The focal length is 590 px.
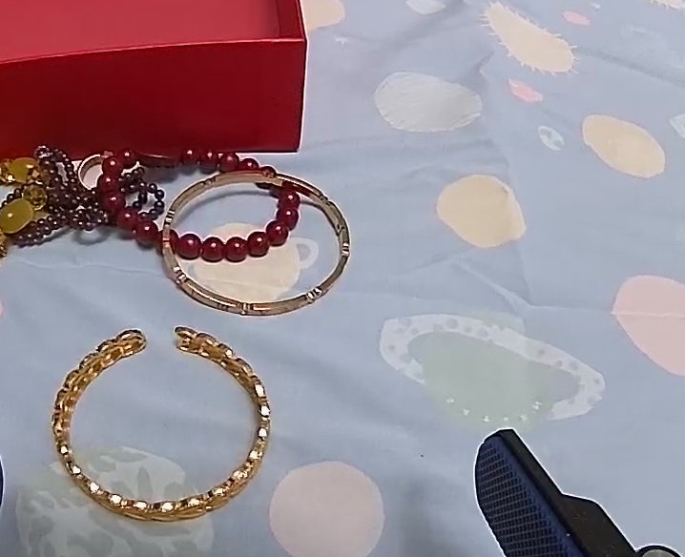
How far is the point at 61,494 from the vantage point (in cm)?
13.5

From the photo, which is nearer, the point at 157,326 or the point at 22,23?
the point at 157,326

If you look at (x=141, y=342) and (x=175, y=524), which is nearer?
(x=175, y=524)

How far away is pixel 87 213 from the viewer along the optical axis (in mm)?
188

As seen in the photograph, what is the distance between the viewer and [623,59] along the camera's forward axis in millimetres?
324

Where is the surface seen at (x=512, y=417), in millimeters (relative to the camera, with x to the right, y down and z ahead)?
(51, 40, 166)

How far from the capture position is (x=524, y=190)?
228 mm

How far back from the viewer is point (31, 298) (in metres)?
0.17

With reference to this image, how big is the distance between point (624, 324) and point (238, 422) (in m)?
0.14

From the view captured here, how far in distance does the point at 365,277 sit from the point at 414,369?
0.04 metres

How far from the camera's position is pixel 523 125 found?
0.25 metres

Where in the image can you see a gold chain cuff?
(161,509)

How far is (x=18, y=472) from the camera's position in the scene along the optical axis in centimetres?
13.6

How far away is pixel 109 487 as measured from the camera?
0.14 meters

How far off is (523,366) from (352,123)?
0.12 metres

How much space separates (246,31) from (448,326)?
0.625ft

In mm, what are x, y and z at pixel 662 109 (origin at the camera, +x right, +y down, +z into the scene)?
(186, -94, 293)

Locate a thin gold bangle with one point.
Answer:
(333, 257)

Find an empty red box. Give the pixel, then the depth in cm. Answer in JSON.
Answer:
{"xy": [65, 105], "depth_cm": 19.0}

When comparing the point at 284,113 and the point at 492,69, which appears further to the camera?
the point at 492,69
